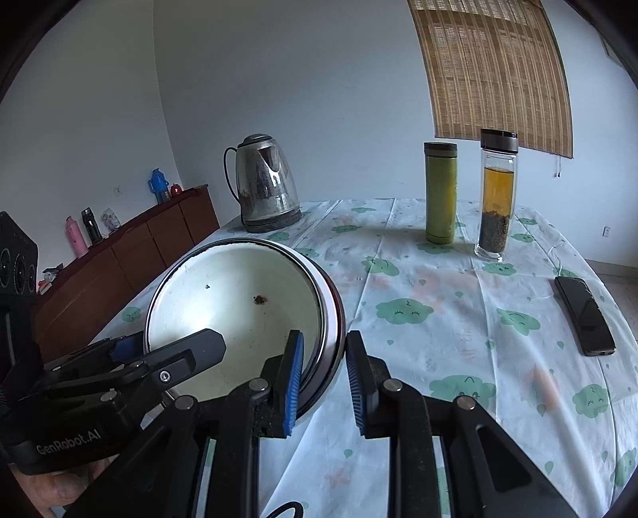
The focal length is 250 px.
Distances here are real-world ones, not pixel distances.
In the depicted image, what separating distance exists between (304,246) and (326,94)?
152.8 cm

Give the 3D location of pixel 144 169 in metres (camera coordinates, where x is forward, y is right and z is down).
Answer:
(1.870, -1.820, -1.083)

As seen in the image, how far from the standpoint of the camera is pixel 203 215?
2236 millimetres

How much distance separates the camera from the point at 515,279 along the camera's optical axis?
0.959ft

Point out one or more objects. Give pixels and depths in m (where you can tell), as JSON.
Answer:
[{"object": "cloud-print tablecloth", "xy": [439, 319], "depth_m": 0.269}, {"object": "black phone", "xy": [584, 315]}, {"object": "brown cabinet", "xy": [140, 255], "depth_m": 1.611}, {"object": "glass tea bottle", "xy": [497, 195]}, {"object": "bowl", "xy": [235, 307], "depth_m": 0.163}, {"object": "green flask", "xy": [441, 191], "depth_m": 0.372}]

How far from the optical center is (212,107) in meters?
1.696

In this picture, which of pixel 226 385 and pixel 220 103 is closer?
pixel 226 385

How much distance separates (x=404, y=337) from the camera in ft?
0.852

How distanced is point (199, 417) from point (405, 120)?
1.783 meters

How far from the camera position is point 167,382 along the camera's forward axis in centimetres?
8.2

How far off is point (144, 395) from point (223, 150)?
93.47 inches

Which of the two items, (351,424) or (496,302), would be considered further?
(496,302)

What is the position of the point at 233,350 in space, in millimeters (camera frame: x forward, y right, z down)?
(152, -59, 51)

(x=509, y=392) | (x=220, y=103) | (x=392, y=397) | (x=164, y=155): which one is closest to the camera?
(x=392, y=397)

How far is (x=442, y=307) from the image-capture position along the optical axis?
11.19 inches

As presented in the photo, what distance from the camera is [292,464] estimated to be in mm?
158

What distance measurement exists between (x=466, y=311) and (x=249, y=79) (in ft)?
7.102

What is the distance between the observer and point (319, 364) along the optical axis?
109mm
